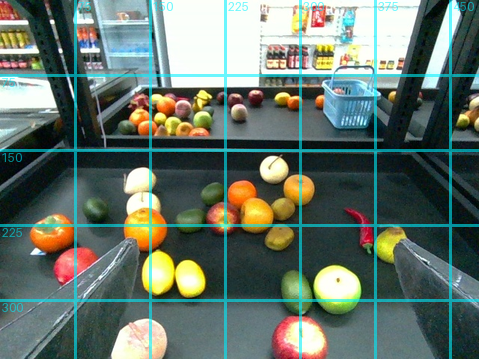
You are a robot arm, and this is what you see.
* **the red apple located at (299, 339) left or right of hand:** Right
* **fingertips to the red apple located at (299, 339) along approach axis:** 20 centimeters
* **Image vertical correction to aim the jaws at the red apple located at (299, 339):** Down
